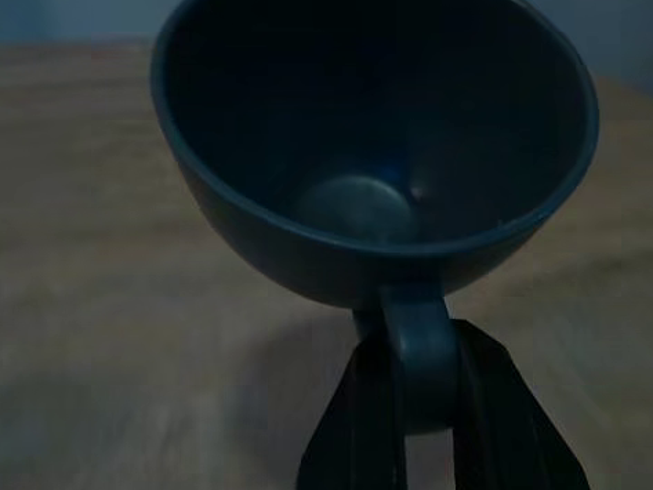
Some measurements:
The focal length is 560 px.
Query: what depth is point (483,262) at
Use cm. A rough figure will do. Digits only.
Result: 10
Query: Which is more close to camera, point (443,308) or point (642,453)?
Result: point (443,308)
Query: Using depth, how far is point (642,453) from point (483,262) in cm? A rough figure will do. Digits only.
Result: 13
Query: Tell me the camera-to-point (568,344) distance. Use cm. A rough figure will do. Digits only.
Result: 23
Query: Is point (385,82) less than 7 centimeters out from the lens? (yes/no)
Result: no
